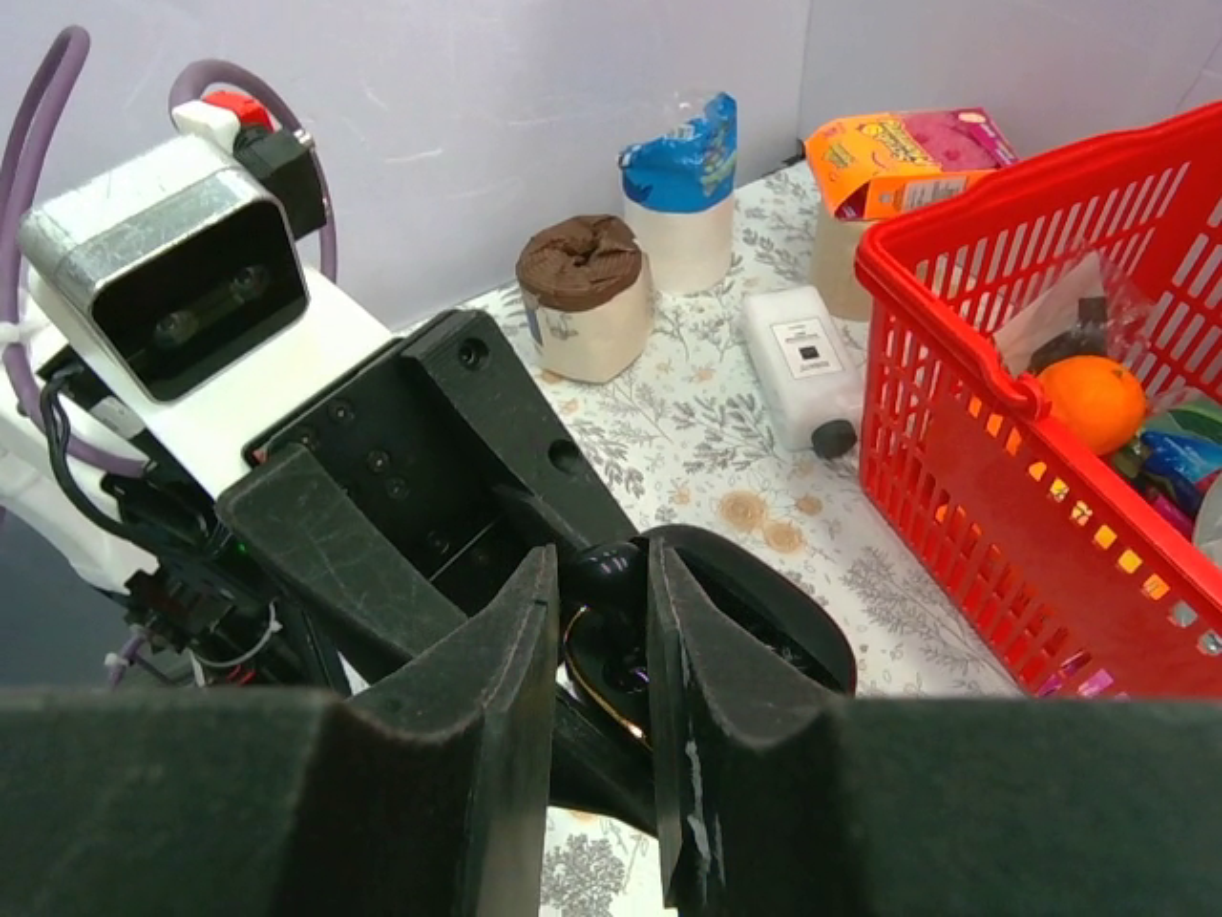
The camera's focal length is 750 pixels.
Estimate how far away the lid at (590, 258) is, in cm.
67.6
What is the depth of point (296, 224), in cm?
17.2
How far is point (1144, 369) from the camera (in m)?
0.61
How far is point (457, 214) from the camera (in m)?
0.79
